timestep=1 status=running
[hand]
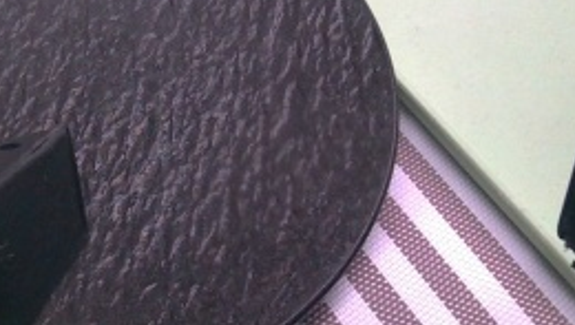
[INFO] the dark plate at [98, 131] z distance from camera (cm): 16.3
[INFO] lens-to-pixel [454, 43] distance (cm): 21.4
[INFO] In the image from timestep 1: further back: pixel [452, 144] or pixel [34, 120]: pixel [452, 144]
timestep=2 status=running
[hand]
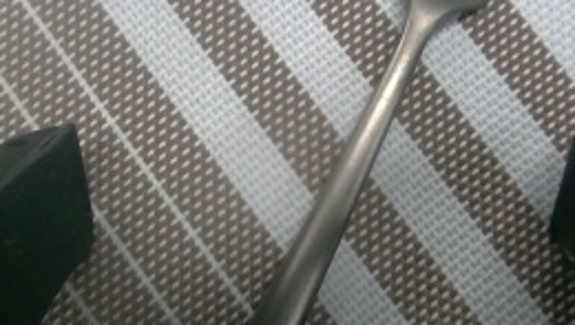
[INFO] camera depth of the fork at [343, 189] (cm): 8.5
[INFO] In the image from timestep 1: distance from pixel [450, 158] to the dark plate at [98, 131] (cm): 13.1
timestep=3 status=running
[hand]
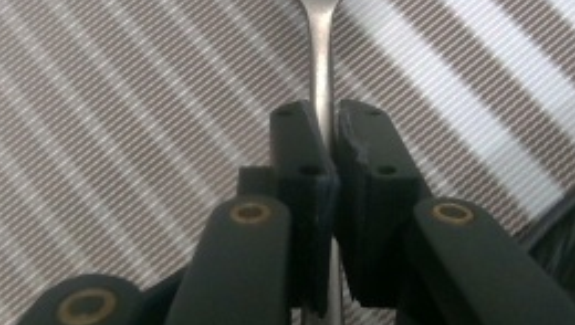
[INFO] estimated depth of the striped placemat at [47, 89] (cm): 13.8
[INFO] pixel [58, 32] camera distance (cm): 14.1
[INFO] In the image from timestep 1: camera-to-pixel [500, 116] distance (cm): 19.9
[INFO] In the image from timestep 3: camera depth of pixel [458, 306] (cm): 6.2
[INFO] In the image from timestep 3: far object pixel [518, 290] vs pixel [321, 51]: pixel [321, 51]
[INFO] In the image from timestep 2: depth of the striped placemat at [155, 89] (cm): 9.7
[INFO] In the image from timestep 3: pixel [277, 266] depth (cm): 6.7
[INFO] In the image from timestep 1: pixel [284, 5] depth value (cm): 19.1
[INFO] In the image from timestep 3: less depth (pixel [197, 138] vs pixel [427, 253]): pixel [427, 253]
